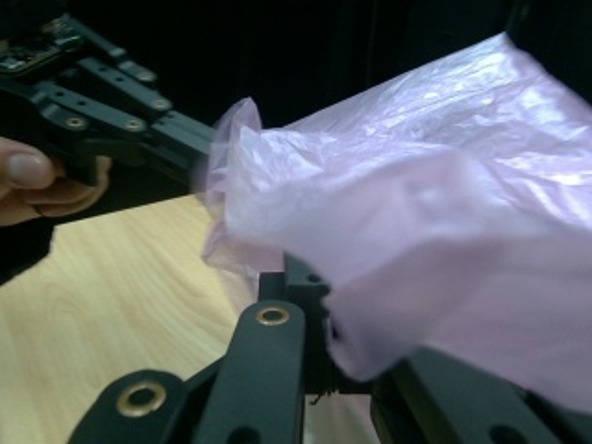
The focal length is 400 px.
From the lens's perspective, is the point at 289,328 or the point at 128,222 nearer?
the point at 289,328

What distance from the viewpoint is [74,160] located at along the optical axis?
167mm

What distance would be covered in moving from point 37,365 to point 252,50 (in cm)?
129.1

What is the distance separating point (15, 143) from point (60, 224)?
0.39m

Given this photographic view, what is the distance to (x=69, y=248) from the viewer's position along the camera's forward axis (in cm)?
47.1

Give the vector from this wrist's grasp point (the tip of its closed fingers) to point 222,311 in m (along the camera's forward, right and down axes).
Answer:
(0.300, -0.081, 0.086)

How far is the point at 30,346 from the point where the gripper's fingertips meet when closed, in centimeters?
35.0

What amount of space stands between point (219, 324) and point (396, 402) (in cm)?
34.7

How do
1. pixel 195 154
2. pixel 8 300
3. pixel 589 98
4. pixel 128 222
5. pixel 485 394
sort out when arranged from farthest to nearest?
pixel 589 98 > pixel 128 222 > pixel 8 300 > pixel 195 154 > pixel 485 394

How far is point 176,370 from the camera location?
34.3 cm

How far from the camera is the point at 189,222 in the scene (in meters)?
0.56

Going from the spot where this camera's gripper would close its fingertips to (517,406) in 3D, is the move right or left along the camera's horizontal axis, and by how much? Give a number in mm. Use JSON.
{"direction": "right", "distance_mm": 22}

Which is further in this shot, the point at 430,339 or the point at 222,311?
the point at 222,311

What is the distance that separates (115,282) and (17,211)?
0.23m

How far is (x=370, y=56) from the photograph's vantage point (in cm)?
149.8

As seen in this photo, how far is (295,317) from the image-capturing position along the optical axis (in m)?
0.07

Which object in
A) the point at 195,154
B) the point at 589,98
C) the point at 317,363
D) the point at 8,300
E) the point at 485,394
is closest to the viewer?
the point at 485,394

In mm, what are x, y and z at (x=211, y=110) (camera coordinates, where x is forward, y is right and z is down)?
(1428, -301, -400)

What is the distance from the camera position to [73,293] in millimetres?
410

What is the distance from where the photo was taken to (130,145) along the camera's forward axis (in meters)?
0.17

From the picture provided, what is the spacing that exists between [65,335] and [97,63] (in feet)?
0.90

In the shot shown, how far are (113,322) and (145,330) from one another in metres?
0.03

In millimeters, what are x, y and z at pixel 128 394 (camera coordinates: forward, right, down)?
(53, -22, 23)

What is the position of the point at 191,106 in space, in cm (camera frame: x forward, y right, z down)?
(137.7, -36.1, -39.9)

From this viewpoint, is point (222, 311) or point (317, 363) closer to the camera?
point (317, 363)

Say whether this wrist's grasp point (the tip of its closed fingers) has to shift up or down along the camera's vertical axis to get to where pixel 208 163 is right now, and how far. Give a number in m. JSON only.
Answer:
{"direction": "up", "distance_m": 0.031}

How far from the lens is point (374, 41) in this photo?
1.48 meters
